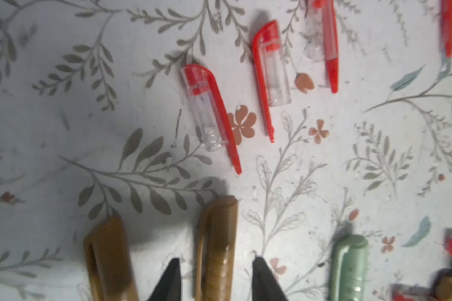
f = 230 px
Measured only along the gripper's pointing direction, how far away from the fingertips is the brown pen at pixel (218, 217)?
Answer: ~1.6 centimetres
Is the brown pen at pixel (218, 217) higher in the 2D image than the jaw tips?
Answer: yes
